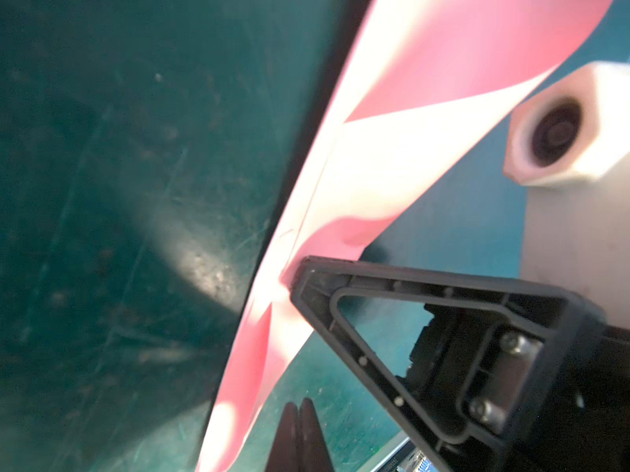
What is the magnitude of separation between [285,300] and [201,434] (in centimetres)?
5.6

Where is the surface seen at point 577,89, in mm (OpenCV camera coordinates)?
(85, -44, 93)

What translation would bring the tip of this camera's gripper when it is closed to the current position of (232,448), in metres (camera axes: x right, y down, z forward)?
(-0.027, 0.026, 0.010)

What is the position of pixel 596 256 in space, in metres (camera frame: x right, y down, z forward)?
(0.090, 0.006, 0.090)

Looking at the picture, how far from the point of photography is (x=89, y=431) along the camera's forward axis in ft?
0.213

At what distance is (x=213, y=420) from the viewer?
9.2 centimetres

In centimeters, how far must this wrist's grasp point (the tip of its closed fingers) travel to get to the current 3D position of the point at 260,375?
1.7

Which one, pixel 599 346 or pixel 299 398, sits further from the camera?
pixel 299 398

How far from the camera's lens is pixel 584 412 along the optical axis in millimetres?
77

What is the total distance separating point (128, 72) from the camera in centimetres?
4.9

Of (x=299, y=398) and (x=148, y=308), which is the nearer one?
(x=148, y=308)

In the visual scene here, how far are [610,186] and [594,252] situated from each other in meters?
0.019

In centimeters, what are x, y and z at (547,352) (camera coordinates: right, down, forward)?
(6.5, 3.0, 7.7)

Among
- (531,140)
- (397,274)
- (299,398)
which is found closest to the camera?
(397,274)

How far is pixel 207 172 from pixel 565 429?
4.70 inches

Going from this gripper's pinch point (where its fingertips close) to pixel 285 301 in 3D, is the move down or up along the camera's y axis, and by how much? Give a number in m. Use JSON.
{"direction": "up", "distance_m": 0.032}

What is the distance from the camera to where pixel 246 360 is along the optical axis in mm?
92

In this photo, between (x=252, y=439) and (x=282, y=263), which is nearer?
(x=282, y=263)

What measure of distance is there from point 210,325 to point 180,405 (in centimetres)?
2.9

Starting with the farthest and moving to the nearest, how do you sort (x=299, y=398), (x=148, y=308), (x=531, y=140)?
(x=299, y=398), (x=531, y=140), (x=148, y=308)

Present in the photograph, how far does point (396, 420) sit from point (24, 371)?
10.3 centimetres

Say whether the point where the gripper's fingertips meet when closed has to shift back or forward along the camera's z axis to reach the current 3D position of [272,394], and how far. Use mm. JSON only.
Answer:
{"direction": "forward", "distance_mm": 22}

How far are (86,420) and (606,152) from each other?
0.166 metres

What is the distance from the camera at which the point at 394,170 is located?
0.100 m

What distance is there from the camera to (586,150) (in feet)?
0.296

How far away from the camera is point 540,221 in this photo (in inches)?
4.27

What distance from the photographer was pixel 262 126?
7.0cm
